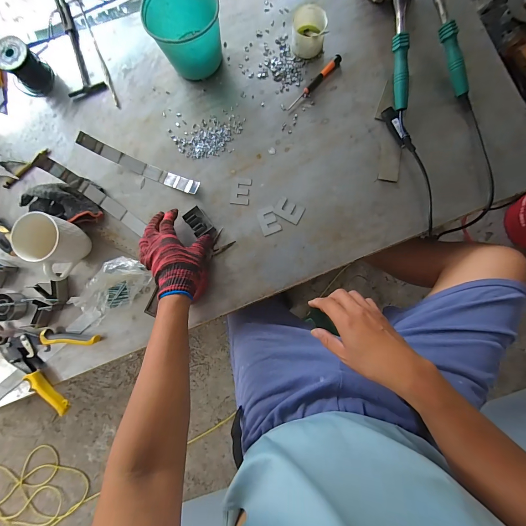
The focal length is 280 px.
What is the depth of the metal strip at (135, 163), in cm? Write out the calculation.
Endpoints: (76, 138), (197, 191)
Real size ≈ 26.2 cm
Size in the image = sqrt((197 - 76)^2 + (191 - 138)^2) = 132 px
Depth = focal length * real size / size in the image = 280 * 26.2 / 132 = 55.6 cm
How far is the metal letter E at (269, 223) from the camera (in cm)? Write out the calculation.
Endpoints: (263, 207), (273, 234)
Real size ≈ 5.5 cm
Size in the image = sqrt((273 - 263)^2 + (234 - 207)^2) = 29 px
Depth = focal length * real size / size in the image = 280 * 5.5 / 29 = 53.1 cm
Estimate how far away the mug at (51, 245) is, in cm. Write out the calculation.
Endpoints: (18, 218), (79, 262)
Real size ≈ 13.8 cm
Size in the image = sqrt((79 - 18)^2 + (262 - 218)^2) = 75 px
Depth = focal length * real size / size in the image = 280 * 13.8 / 75 = 51.5 cm
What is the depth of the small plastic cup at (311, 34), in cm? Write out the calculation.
Endpoints: (312, 3), (303, 59)
Real size ≈ 11.2 cm
Size in the image = sqrt((312 - 303)^2 + (59 - 3)^2) = 57 px
Depth = focal length * real size / size in the image = 280 * 11.2 / 57 = 55.0 cm
